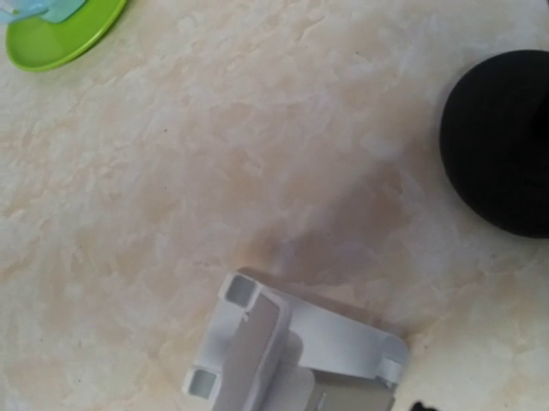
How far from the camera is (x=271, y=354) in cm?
13.0

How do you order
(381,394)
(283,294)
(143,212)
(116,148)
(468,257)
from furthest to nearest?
(116,148) > (143,212) > (283,294) > (468,257) > (381,394)

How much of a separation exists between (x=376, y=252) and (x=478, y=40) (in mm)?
153

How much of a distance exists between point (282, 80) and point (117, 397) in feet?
0.769

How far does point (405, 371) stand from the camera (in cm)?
21.7

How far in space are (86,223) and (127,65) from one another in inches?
5.19

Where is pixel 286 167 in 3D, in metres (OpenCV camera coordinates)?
(0.010, -0.024, 0.269)

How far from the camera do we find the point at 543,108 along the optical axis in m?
0.202

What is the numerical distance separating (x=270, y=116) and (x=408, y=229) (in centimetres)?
11.4

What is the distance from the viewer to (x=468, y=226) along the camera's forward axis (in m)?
0.228

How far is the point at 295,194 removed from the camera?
0.263 metres

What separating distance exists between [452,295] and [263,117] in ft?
0.523

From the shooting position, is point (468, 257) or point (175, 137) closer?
point (468, 257)

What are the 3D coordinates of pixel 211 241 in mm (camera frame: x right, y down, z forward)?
(-36, 22, 270)

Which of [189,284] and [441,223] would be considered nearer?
[441,223]

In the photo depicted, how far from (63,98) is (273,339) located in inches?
12.19

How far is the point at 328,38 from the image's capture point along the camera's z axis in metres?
0.287

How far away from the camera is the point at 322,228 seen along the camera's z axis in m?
0.252

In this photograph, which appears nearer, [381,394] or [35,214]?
[381,394]

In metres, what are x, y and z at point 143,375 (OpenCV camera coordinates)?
(-0.079, 0.106, 0.258)

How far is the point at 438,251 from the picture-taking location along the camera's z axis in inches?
9.02

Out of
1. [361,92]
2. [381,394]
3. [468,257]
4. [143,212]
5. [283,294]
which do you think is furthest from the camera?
[143,212]

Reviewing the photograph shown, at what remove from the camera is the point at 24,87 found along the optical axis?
0.369 metres
